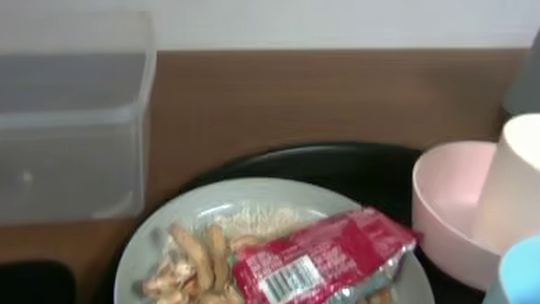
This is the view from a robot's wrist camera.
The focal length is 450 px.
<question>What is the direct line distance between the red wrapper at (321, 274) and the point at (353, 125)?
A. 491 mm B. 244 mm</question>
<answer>B. 244 mm</answer>
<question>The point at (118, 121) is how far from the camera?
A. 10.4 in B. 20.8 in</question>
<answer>A. 10.4 in</answer>
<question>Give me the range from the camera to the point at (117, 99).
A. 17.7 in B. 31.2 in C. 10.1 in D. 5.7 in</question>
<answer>A. 17.7 in</answer>
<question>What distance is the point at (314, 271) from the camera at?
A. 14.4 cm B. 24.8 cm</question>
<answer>B. 24.8 cm</answer>
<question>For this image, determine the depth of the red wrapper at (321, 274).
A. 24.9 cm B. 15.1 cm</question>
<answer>A. 24.9 cm</answer>
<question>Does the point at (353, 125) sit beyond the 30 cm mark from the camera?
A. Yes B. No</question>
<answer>A. Yes</answer>
